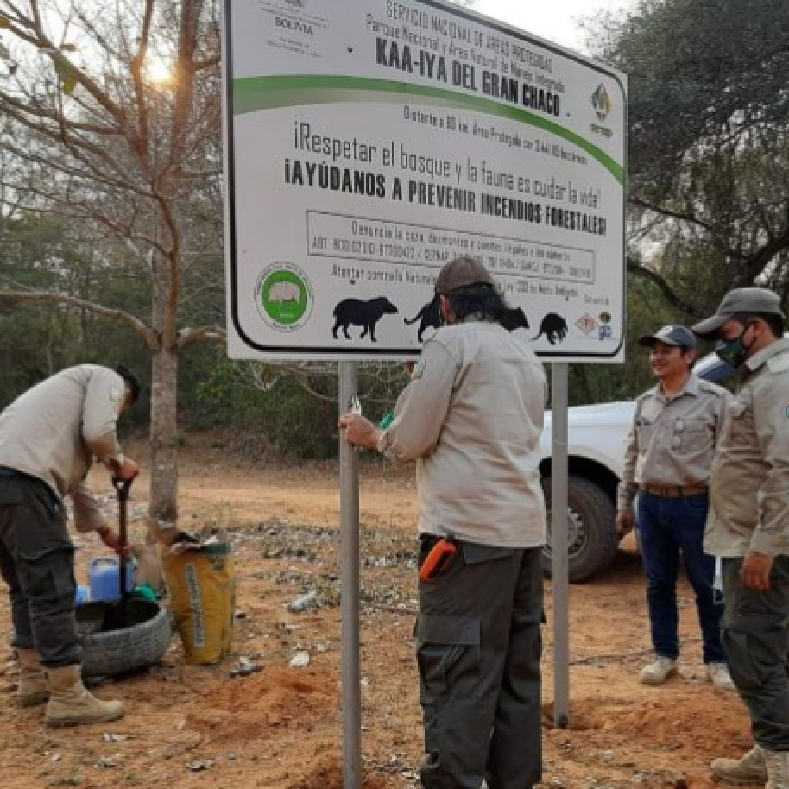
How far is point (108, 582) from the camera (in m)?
5.098
